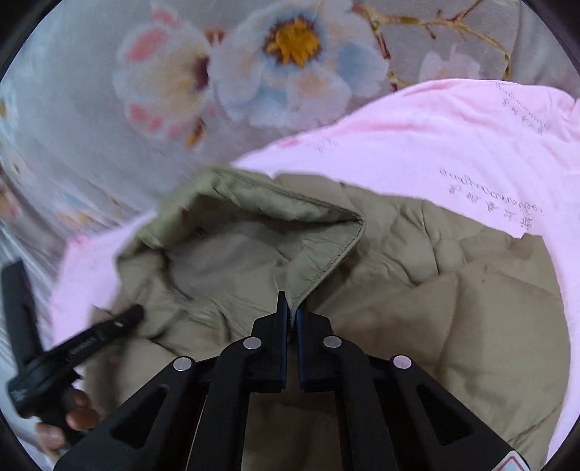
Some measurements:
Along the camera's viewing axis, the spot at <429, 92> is 18.6 cm out.
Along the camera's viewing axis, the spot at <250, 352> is 6.9 cm out.
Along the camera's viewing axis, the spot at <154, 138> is 28.0 cm out.
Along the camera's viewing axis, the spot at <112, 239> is 41.8 cm out.
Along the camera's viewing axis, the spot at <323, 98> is 25.5 cm out.
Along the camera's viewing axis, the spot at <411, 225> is 14.0 cm out.
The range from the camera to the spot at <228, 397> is 4.9 cm.
